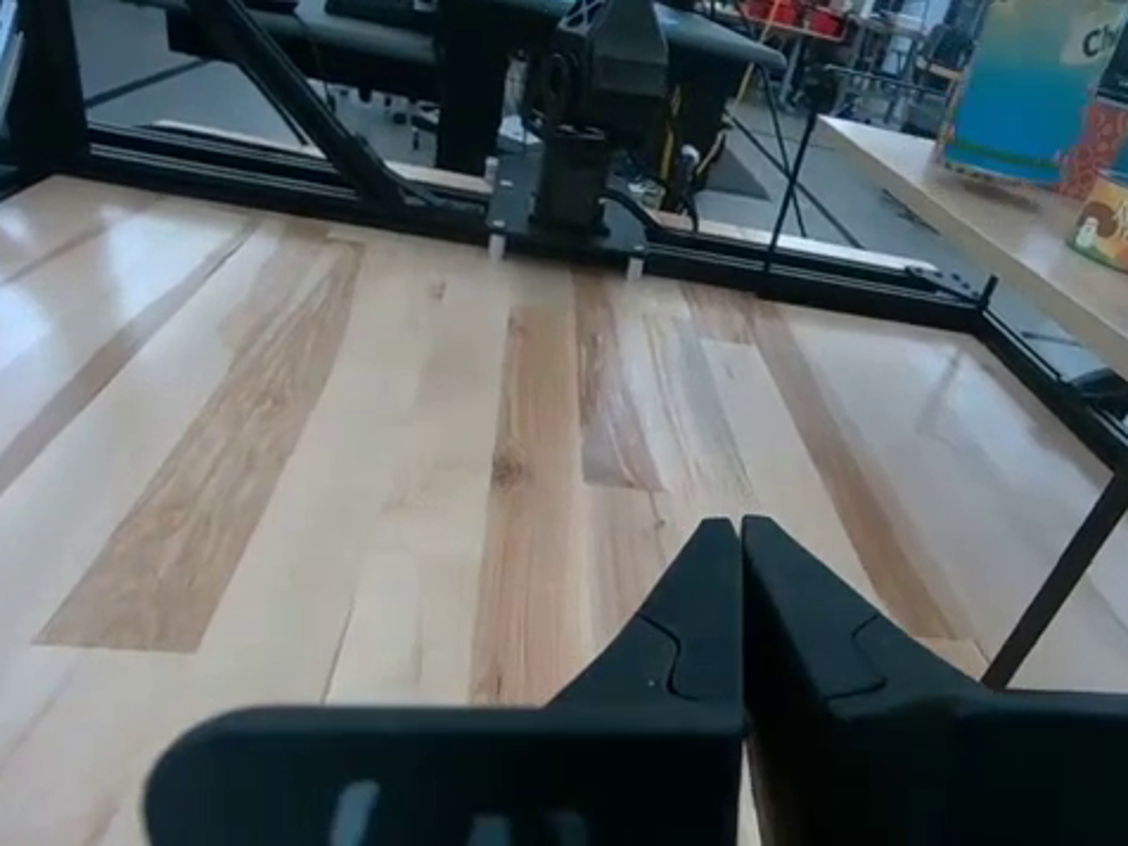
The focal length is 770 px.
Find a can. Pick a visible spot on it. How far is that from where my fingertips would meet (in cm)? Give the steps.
Where the fingertips would meet: pixel (731, 555), depth ≈ 10.9 cm
Can: pixel (1050, 31), depth ≈ 39.0 cm
Ahead = object depth - fingertip depth = 39.0 - 10.9 = 28.1 cm
Right of the fingertips ≈ 19.0 cm
Down from the fingertips ≈ -21.8 cm
Straight-line distance = √(ahead² + right² + down²) = √(28.1² + 19.0² + (-21.8)²) = 40.3 cm
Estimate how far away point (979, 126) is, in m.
0.43
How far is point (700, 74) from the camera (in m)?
1.08
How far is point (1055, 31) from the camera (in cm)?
38.9
